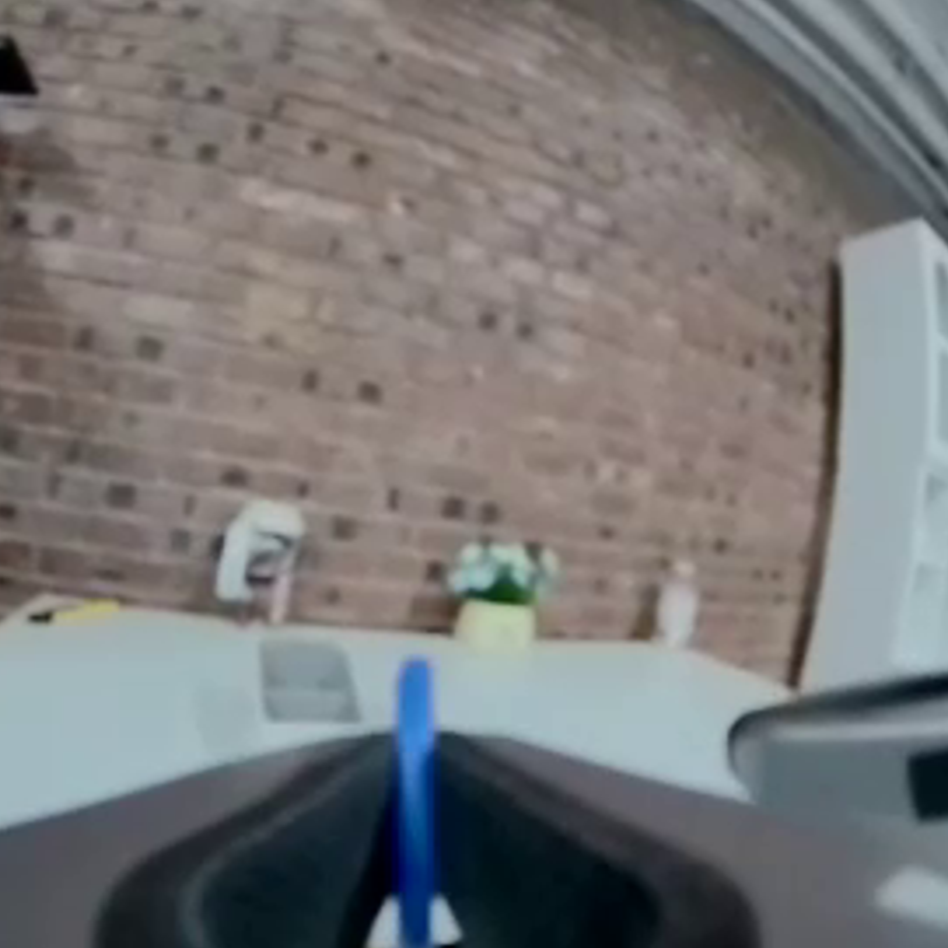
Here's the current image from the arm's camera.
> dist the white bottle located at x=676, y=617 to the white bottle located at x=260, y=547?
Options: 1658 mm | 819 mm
819 mm
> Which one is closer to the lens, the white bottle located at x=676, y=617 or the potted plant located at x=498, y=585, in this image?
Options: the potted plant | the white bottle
the potted plant
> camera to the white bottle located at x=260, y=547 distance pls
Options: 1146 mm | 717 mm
717 mm
